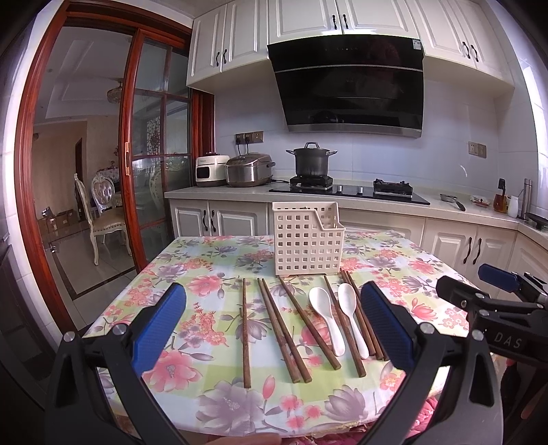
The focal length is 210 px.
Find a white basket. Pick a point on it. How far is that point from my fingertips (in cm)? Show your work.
Where the fingertips would meet: at (272, 280), depth ≈ 13.1 cm
White basket: at (309, 232), depth ≈ 41.6 cm
Forward = object depth - fingertip depth = 41.6 - 13.1 = 28.5 cm
Right of the fingertips ≈ 7.2 cm
Down from the fingertips ≈ -2.0 cm
Distance = √(forward² + right² + down²) = √(28.5² + 7.2² + (-2.0)²) = 29.5 cm
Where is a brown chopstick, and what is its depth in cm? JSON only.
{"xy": [326, 350], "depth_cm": 24.3}
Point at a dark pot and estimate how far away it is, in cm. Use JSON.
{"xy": [311, 161], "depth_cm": 110.0}
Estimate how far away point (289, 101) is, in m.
1.197
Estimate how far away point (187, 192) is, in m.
1.241
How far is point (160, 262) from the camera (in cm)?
50.8
